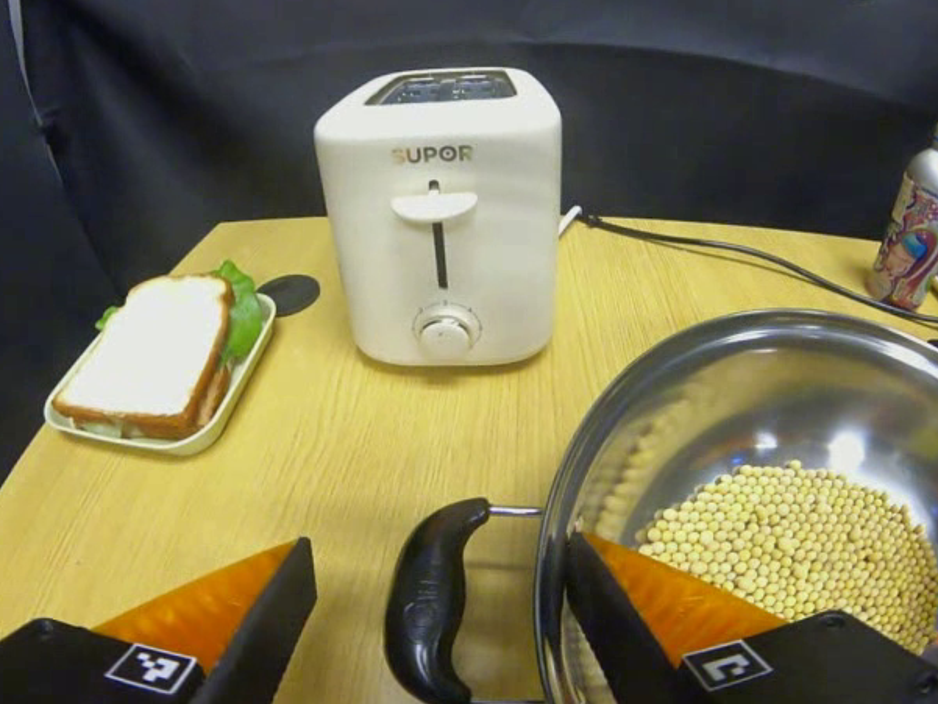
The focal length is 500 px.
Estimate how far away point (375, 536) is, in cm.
20.2
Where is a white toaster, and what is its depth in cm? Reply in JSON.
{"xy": [442, 139], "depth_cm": 19.5}
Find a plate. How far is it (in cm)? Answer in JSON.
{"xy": [198, 439], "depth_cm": 23.0}
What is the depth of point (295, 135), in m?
0.467
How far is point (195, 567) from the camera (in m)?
0.186
